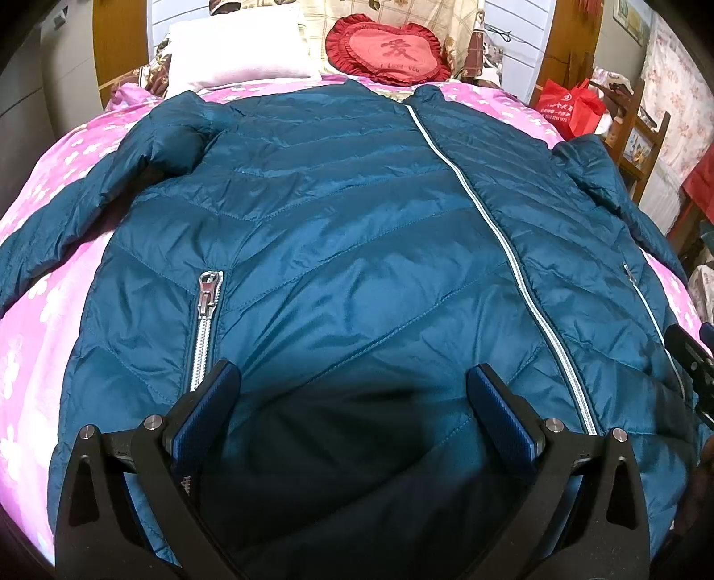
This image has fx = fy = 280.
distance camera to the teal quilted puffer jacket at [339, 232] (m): 0.135
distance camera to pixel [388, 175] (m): 0.170
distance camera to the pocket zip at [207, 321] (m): 0.105
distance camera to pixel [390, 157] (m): 0.199
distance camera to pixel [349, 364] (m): 0.095
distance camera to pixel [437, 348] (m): 0.100
